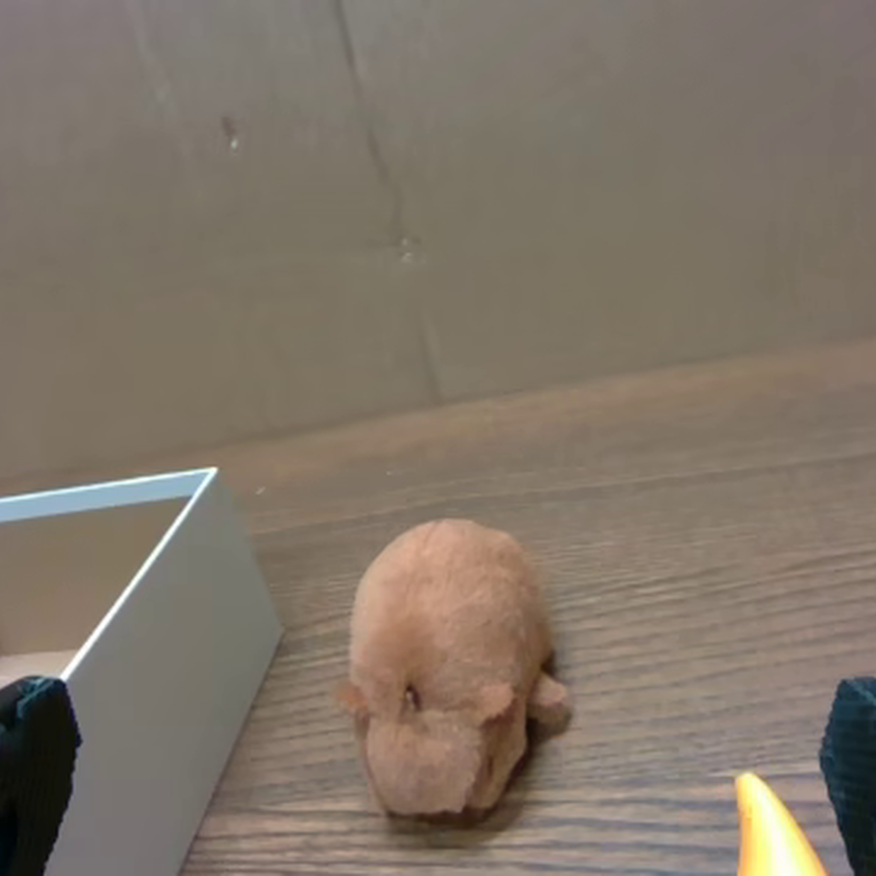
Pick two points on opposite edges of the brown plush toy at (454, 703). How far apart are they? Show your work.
Actual size ≈ 10.4 cm
Edges: (411, 532), (481, 811)
Size in pixels = √((481 − 411)² + (811 − 532)²) = 288 px
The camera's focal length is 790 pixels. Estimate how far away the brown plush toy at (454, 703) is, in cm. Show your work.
Depth = focal length × actual size / size in pixels = 790 × 10.4 / 288 = 28.5 cm
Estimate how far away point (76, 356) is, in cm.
65.4
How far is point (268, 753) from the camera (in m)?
0.348
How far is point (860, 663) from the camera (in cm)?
31.7
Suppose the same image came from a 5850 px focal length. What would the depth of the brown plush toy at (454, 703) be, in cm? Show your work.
Depth = focal length × actual size / size in pixels = 5850 × 10.4 / 288 = 211.2 cm
